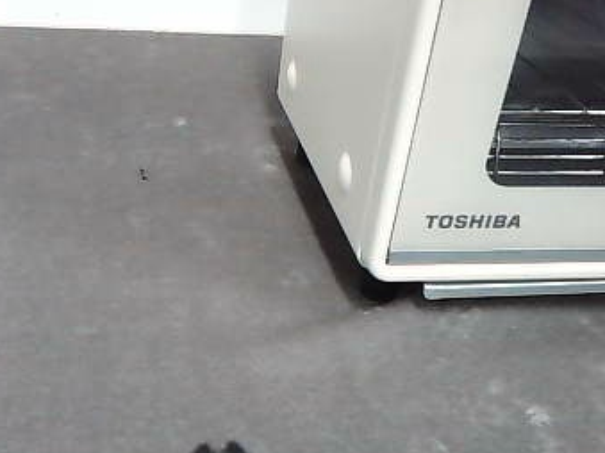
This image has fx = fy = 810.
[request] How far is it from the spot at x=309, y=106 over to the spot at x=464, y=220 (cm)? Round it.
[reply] 13 cm
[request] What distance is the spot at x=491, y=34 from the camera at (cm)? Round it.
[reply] 31 cm
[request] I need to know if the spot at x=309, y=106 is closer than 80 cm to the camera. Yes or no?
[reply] Yes
